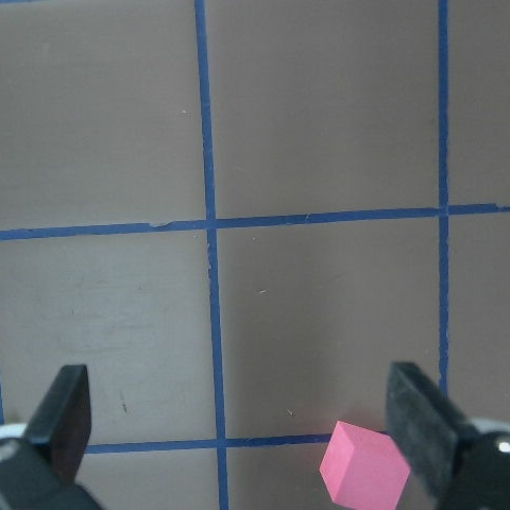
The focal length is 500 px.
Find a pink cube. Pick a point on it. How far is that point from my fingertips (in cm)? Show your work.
Where the fingertips would meet: at (237, 373), depth ≈ 15.9 cm
Pink cube: at (364, 470), depth ≈ 46.0 cm
Forward = object depth - fingertip depth = 46.0 - 15.9 = 30.1 cm
Right of the fingertips ≈ 14.0 cm
Down from the fingertips ≈ 16.3 cm
Distance = sqrt(forward^2 + right^2 + down^2) = sqrt(30.1^2 + 14.0^2 + 16.3^2) = 37.0 cm
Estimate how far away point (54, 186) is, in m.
0.508
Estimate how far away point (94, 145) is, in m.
0.504
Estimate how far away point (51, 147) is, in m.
0.504
